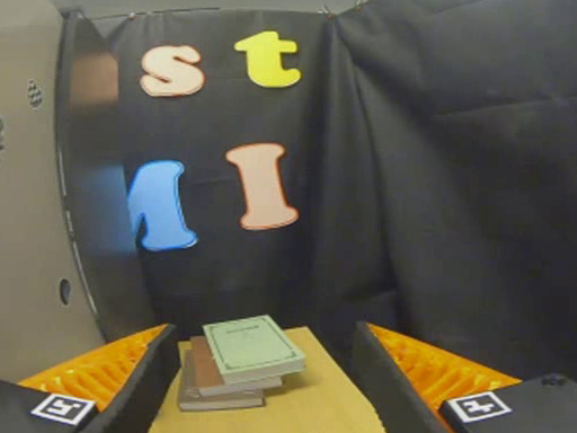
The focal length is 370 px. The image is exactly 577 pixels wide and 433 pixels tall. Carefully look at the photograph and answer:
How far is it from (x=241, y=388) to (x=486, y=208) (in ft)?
2.277

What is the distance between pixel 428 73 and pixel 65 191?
86.0cm

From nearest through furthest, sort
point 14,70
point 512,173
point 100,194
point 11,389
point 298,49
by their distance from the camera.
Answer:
point 11,389, point 14,70, point 100,194, point 512,173, point 298,49

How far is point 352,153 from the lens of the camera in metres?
1.047

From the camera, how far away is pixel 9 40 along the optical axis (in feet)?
0.812

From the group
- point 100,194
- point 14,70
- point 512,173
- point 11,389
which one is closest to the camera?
point 11,389

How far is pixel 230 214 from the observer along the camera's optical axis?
3.290 feet

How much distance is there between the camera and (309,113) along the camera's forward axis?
41.76 inches

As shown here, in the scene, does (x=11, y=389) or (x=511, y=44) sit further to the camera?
(x=511, y=44)

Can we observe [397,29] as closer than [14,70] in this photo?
No

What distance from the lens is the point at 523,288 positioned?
696mm

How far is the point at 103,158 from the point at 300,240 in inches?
26.07

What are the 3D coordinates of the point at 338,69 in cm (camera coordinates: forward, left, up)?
(105.4, -16.6, 52.9)

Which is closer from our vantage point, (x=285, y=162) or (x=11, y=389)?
(x=11, y=389)

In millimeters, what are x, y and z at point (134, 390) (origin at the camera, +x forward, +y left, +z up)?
(96, 48, -64)

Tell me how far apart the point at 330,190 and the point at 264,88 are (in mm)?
402

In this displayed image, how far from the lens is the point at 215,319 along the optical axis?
1028 mm

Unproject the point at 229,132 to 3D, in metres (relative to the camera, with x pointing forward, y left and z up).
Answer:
(0.991, 0.167, 0.271)

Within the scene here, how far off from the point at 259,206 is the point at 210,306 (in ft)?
1.192

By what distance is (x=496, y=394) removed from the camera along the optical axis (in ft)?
0.259

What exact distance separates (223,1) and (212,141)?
0.656 m

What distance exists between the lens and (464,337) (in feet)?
2.703

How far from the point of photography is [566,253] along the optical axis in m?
0.603
